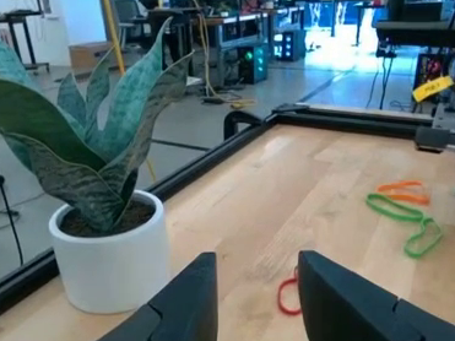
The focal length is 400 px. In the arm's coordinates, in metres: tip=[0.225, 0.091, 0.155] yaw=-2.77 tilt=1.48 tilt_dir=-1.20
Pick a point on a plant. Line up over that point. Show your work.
Plant: pixel (86, 153)
Going straight down, the gripper lands: below the image
Error right in the image ≈ -0.105 m
Error up in the image ≈ 0.177 m
Image right, in the arm's axes = (cos(yaw), sin(yaw)) = (cos(-2.77), sin(-2.77)) = (-0.932, -0.363)
Image up, in the arm's axes = (-sin(yaw), cos(yaw)) = (0.363, -0.932)
Move = error right × image right + error up × image up = -0.105 × (-0.932, -0.363) + 0.177 × (0.363, -0.932) = (0.162, -0.127) m
Target = tip + move = (0.225, 0.091) + (0.162, -0.127) = (0.387, -0.036) m
Length of the move = √(0.162² + (-0.127)²) = 0.206 m
Already lined up (within 0.02 m)? 0.206 ≥ 0.02, so no
